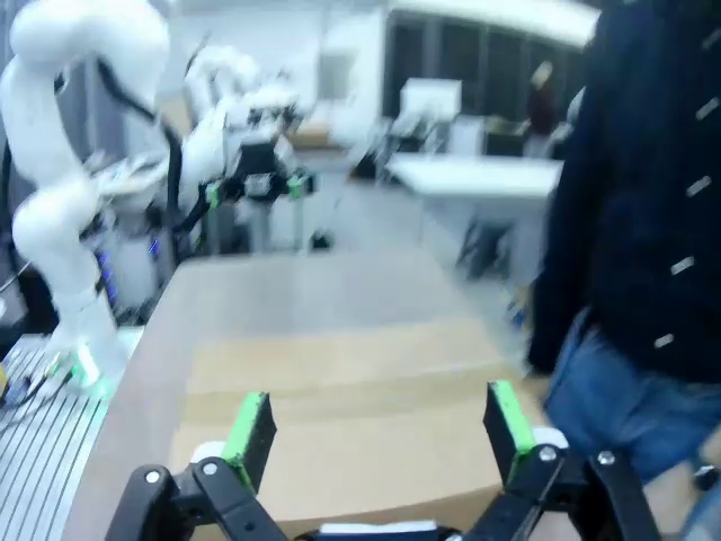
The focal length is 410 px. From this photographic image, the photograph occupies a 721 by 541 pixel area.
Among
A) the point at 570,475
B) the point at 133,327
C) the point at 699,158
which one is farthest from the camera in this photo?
the point at 133,327

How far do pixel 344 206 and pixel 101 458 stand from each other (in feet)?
11.739

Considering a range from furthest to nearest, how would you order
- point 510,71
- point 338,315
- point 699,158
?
point 510,71, point 338,315, point 699,158

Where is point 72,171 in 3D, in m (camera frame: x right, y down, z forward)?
(-0.507, -0.189, 0.572)

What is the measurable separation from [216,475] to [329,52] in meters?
5.384

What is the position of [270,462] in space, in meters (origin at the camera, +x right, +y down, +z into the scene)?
(-0.075, 0.152, 0.311)

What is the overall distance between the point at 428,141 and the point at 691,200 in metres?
4.299

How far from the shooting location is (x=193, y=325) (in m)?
0.669

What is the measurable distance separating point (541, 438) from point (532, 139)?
16.785ft

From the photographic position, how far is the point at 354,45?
4.581 metres

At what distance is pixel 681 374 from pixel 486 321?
6.289 ft

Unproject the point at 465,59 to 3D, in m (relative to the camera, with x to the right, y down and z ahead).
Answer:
(1.372, -2.898, 4.706)

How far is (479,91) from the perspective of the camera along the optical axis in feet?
16.107

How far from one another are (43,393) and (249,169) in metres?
0.629

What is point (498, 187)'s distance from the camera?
156.0 cm

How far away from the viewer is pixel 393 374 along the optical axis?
413 mm

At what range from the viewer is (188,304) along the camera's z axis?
72.6 cm

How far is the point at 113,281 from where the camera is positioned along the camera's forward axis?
2.089 meters

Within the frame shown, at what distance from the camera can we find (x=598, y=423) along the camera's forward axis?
1.590ft

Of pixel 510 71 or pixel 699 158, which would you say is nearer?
pixel 699 158

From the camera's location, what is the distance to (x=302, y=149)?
2149 mm

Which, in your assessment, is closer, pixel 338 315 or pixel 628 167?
pixel 628 167
